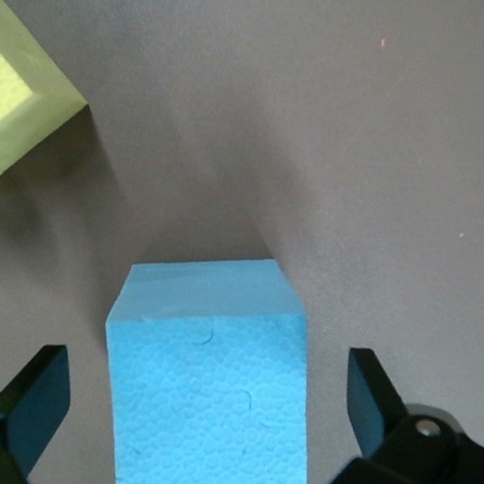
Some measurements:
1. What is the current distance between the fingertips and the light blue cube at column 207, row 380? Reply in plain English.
2.5 centimetres from the fingertips.
